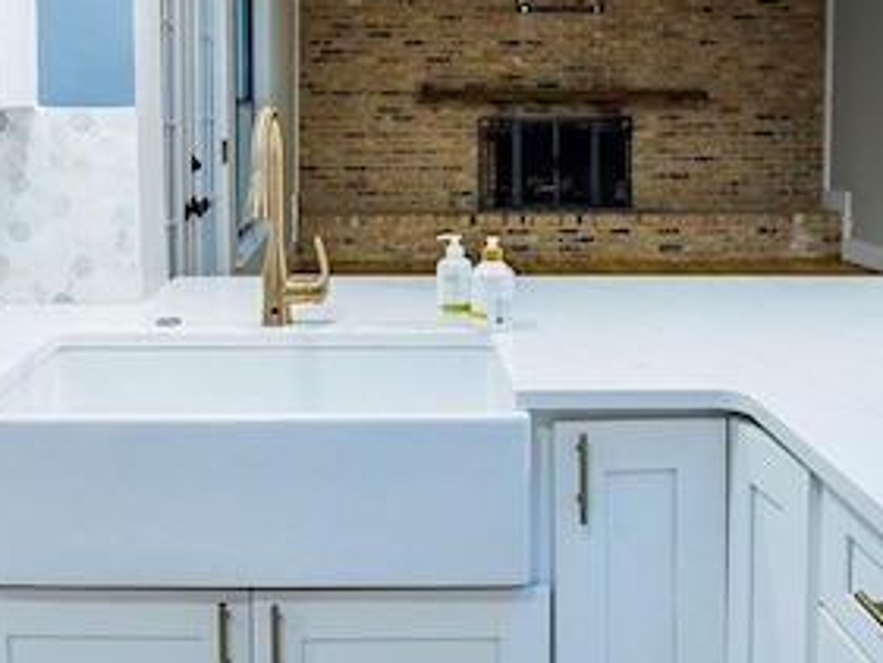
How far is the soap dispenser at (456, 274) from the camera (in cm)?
235.9
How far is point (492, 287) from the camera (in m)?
2.284
